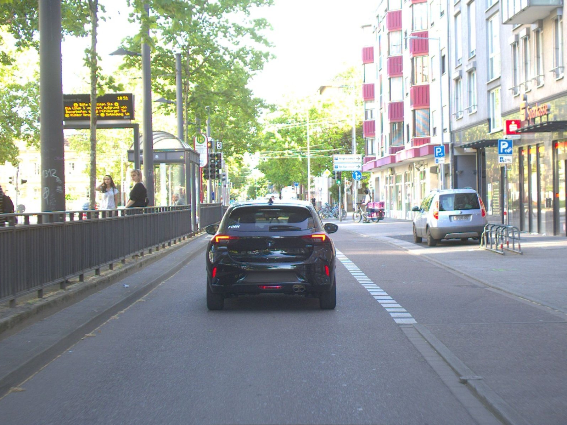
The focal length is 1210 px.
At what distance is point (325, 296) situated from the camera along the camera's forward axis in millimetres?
14925

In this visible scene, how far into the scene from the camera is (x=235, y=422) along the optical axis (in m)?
8.43

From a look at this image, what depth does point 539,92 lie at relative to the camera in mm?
40949

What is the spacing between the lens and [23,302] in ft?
40.4

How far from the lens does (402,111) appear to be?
74263mm

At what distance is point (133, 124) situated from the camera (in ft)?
89.6

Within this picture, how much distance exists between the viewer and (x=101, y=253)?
1733cm

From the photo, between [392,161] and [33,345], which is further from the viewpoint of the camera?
[392,161]

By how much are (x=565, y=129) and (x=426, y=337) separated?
72.3 feet

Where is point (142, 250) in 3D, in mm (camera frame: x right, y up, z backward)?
(-2536, -674, -21877)

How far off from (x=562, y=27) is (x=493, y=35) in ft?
37.2

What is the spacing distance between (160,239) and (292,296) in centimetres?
1024

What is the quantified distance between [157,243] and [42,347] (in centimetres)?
1314

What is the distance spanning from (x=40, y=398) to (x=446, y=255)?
76.1 feet

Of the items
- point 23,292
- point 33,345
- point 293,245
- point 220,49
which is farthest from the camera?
point 220,49

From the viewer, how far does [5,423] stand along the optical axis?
27.6 ft

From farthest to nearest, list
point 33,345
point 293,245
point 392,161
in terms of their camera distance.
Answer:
point 392,161
point 293,245
point 33,345

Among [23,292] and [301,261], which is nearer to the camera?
[23,292]

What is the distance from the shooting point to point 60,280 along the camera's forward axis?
14331 millimetres

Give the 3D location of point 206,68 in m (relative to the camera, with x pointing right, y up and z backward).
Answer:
(-2.85, 5.29, -44.94)

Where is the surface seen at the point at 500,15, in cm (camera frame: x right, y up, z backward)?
(840, 757, -4681)

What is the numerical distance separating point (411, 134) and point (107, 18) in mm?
55459
